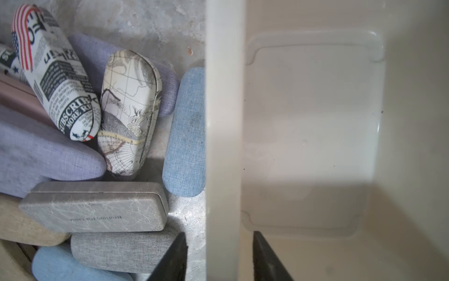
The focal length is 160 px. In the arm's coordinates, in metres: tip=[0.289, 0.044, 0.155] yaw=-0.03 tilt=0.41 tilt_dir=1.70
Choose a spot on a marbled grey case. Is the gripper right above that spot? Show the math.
Marbled grey case: at (69, 206)
Where the gripper would land: (218, 238)
Offset right in the picture: about -0.192 m
Offset up in the picture: about -0.024 m (measured in the arm's xy plane; from this camera angle, the point appears above the landing spot)
Picture right, in the arm's axes = (cos(yaw), sin(yaw)) = (cos(-0.03), sin(-0.03)) = (1.000, -0.030)
Picture up, in the arm's axes = (-sin(yaw), cos(yaw)) = (0.030, 1.000)
Move = offset right * picture right + offset up * picture up = -0.192 * (1.000, -0.030) + (-0.024) * (0.030, 1.000) = (-0.193, -0.018) m
New position = tip + move = (0.289, 0.044) + (-0.193, -0.018) = (0.096, 0.026) m
Length of the move = sqrt((-0.193)^2 + (-0.018)^2) = 0.194 m
Lined up (within 0.02 m)? 0.194 >= 0.02, so no
